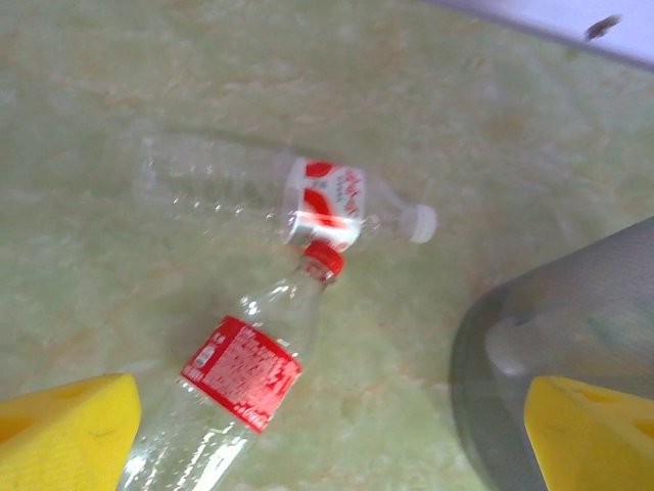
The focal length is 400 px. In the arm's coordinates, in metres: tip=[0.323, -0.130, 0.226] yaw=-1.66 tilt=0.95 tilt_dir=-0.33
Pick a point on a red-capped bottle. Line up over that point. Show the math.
Red-capped bottle: at (240, 373)
Going straight down, the gripper lands at: (246, 393)
Offset right in the image ≈ -0.004 m
Offset up in the image ≈ 0.011 m
Image right, in the arm's axes = (cos(yaw), sin(yaw)) = (cos(-1.66), sin(-1.66)) = (-0.089, -0.996)
Image up, in the arm's axes = (-sin(yaw), cos(yaw)) = (0.996, -0.089)
Move = offset right · image right + offset up · image up = -0.004 · (-0.089, -0.996) + 0.011 · (0.996, -0.089) = (0.011, 0.003) m
New position = tip + move = (0.323, -0.130) + (0.011, 0.003) = (0.334, -0.127) m
Distance to move = √(0.011² + 0.003²) = 0.011 m
Already lined up (within 0.02 m)? 0.011 < 0.02, so yes
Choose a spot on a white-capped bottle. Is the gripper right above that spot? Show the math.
White-capped bottle: at (275, 193)
Going straight down, the gripper lands at: (246, 393)
Offset right in the image ≈ 0.017 m
Offset up in the image ≈ 0.162 m
Image right, in the arm's axes = (cos(yaw), sin(yaw)) = (cos(-1.66), sin(-1.66)) = (-0.089, -0.996)
Image up, in the arm's axes = (-sin(yaw), cos(yaw)) = (0.996, -0.089)
Move = offset right · image right + offset up · image up = 0.017 · (-0.089, -0.996) + 0.162 · (0.996, -0.089) = (0.160, -0.031) m
New position = tip + move = (0.323, -0.130) + (0.160, -0.031) = (0.483, -0.161) m
Distance to move = √(0.160² + (-0.031)²) = 0.163 m
Lined up (within 0.02 m)? 0.163 ≥ 0.02, so no
